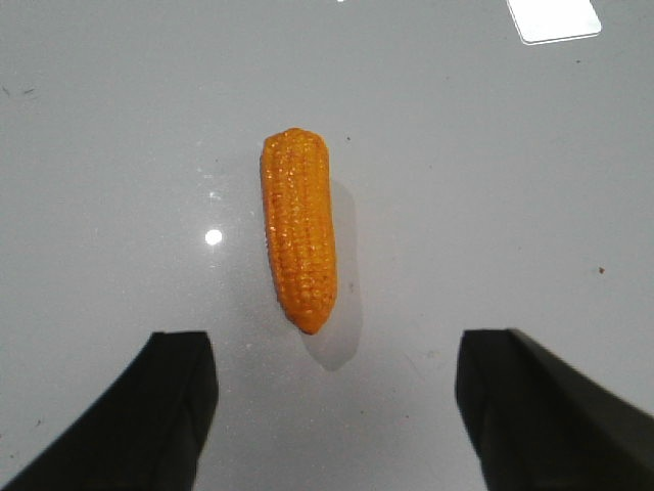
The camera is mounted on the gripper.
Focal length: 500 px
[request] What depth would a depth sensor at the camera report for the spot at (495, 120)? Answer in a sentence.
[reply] From where the picture was taken, the spot at (495, 120) is about 0.369m away.
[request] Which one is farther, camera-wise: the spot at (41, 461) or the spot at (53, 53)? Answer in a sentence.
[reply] Depth comparison of the spot at (41, 461) and the spot at (53, 53): the farther is the spot at (53, 53).
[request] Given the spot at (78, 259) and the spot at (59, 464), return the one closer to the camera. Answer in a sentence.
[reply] The spot at (78, 259) and the spot at (59, 464) differ in depth, and the closer of them is the spot at (59, 464).
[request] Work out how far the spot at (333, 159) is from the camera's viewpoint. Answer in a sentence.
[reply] From the lens, the spot at (333, 159) is about 0.366m away.
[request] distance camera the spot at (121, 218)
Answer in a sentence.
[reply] Relative to the camera, the spot at (121, 218) sits at a depth of 0.359m.
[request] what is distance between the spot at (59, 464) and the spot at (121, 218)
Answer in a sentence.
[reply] The estimated distance from the spot at (121, 218) to the spot at (59, 464) is 0.309m.
